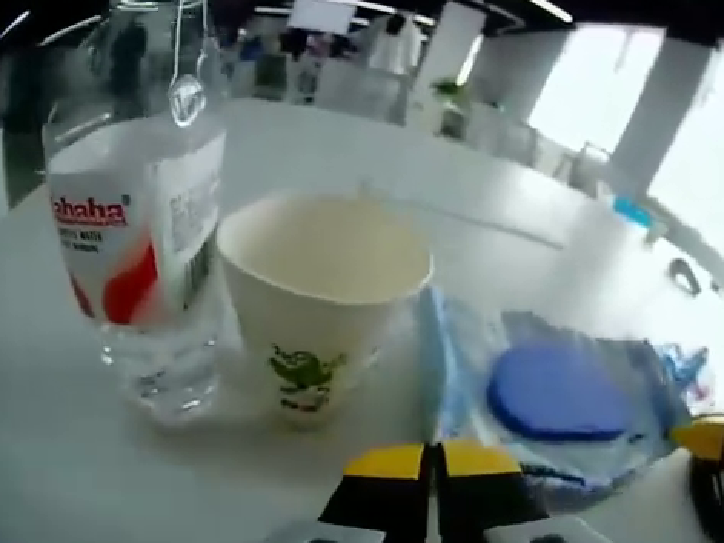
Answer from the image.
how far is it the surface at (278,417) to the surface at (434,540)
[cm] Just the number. 8.6
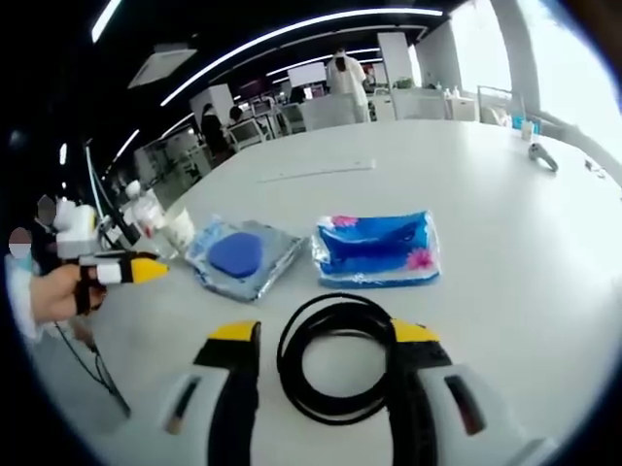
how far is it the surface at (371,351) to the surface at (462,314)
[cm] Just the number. 9.2
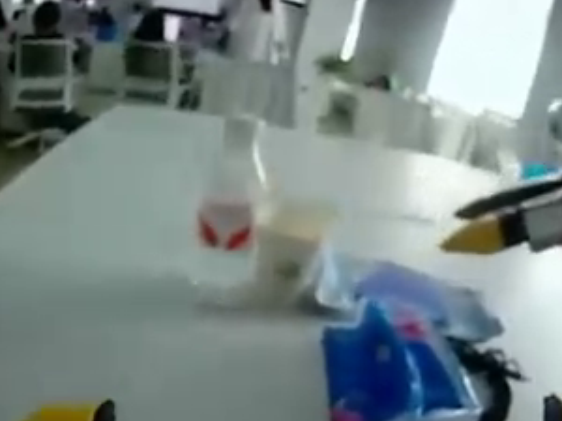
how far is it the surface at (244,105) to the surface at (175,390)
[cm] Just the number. 158.0
